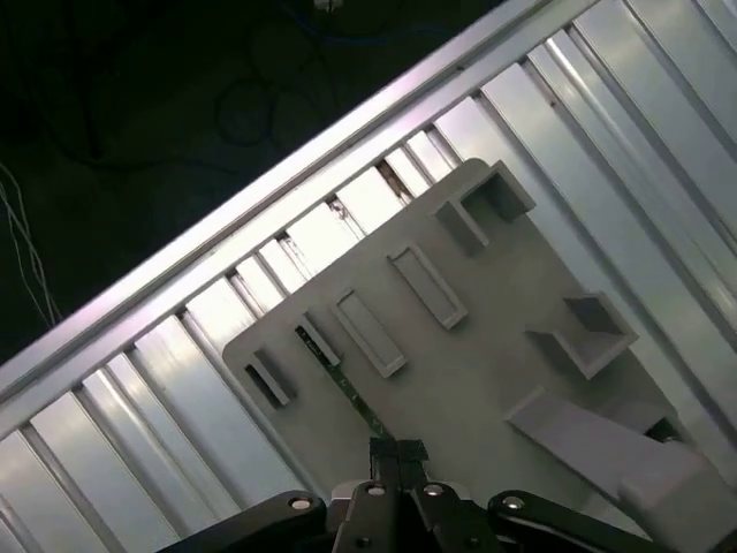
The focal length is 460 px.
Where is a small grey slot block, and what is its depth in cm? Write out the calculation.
Position in the image: (354, 316)
Edge pixels: (340, 298), (397, 370)
Apparent size = sqrt((397 - 340)**2 + (370 - 298)**2) = 92 px
Physical size ~ 5.5 cm
Distance = focal length * physical size / apparent size = 460 * 5.5 / 92 = 27.5 cm
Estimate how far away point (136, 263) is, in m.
1.095
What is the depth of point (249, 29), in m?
1.124
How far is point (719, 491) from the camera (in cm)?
14.9
